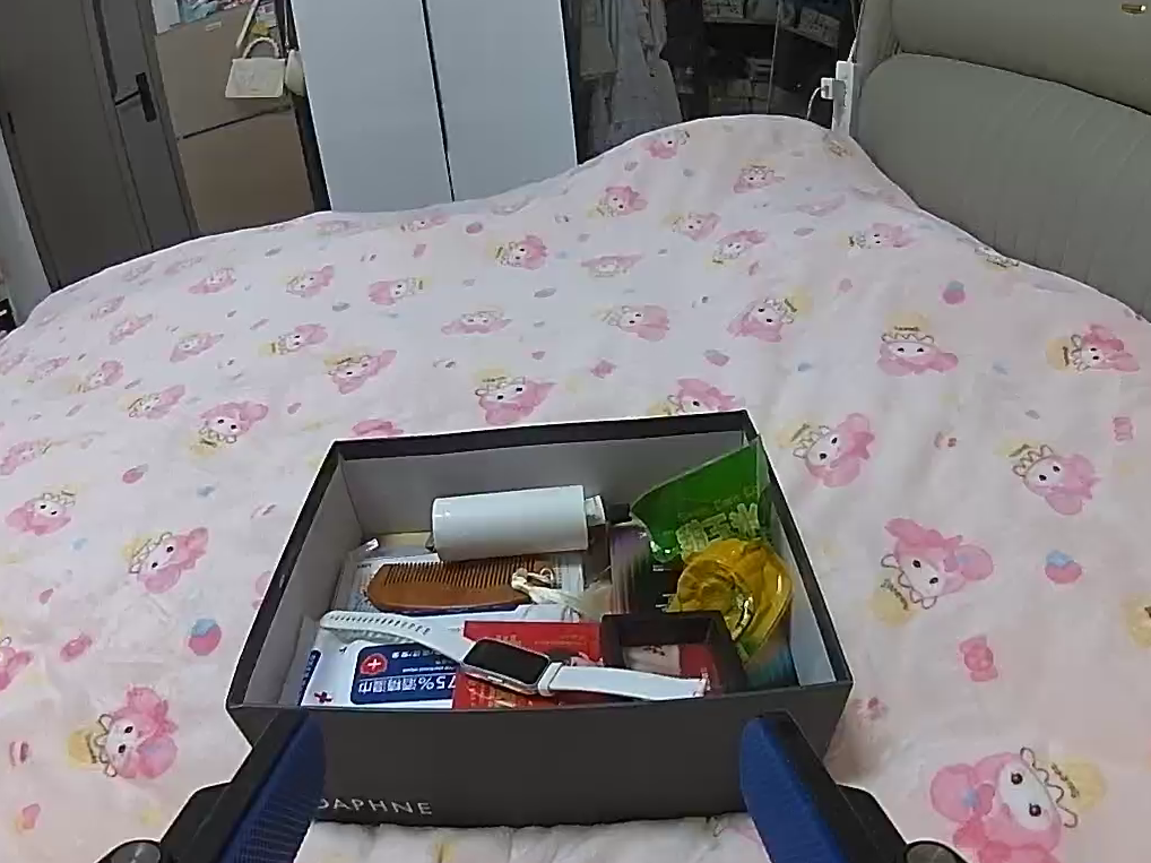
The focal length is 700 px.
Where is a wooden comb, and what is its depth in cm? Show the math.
Pixel: (446, 587)
Opposite edges: (366, 592), (511, 582)
Size in pixels = sqrt((511 - 366)**2 + (592 - 582)**2) = 145 px
Real size ~ 9.9 cm
Distance = focal length * real size / size in pixels = 700 * 9.9 / 145 = 47.8 cm
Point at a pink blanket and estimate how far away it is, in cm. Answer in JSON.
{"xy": [1050, 463], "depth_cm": 43.7}
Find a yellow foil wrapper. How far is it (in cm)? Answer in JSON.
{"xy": [740, 593], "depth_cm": 37.4}
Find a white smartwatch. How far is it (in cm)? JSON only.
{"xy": [542, 672], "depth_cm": 34.9}
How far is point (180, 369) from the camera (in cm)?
85.5
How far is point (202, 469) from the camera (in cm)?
66.4
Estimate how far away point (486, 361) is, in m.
0.75
